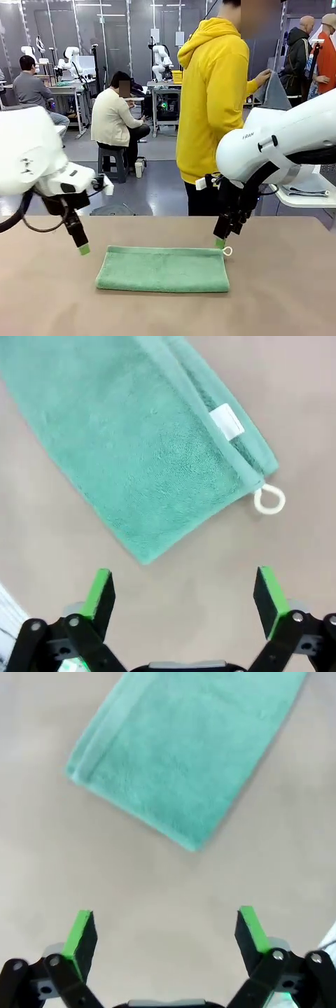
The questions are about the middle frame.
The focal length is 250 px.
The distance from the camera to the spot at 179,530 is 26 cm.
The estimated depth of the spot at 64,541 from the camera is 28 cm.
The towel at 134,442 has a depth from the camera of 24 cm.
Measured from the camera, the spot at 139,448 is 25 cm away.
The estimated depth of the spot at 181,622 from the camera is 29 cm.
Seen from the camera, the spot at 173,581 lies at a depth of 27 cm.
The camera is separated from the spot at 82,465 by 26 cm.
